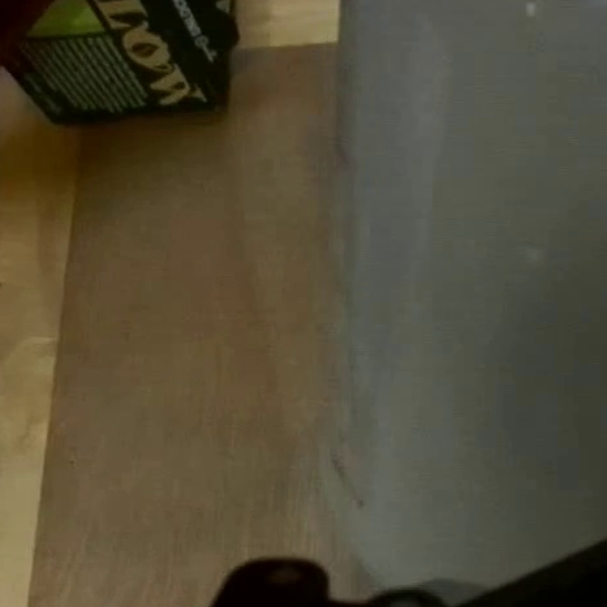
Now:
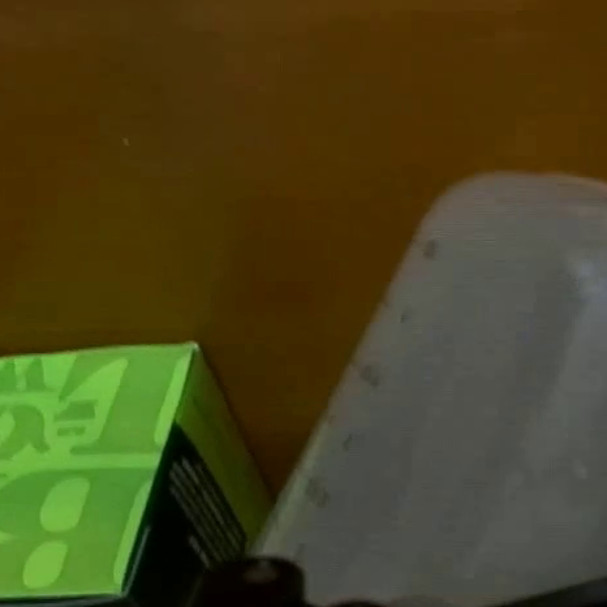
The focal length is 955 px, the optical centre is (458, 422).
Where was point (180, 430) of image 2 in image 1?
out of view
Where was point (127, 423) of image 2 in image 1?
out of view
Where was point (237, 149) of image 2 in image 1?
out of view
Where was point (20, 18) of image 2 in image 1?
out of view
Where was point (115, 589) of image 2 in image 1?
out of view
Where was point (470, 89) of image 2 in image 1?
out of view
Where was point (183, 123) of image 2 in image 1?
out of view
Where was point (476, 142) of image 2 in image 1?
out of view
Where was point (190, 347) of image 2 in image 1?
out of view
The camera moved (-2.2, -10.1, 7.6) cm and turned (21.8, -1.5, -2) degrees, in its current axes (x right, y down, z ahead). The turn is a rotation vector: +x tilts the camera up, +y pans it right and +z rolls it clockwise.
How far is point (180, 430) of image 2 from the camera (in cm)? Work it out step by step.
Match in image 1: out of view, so can't triangulate
Depth by eye ≈ 24.8 cm
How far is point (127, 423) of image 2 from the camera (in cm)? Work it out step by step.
Match in image 1: out of view, so can't triangulate
Depth by eye ≈ 24.6 cm
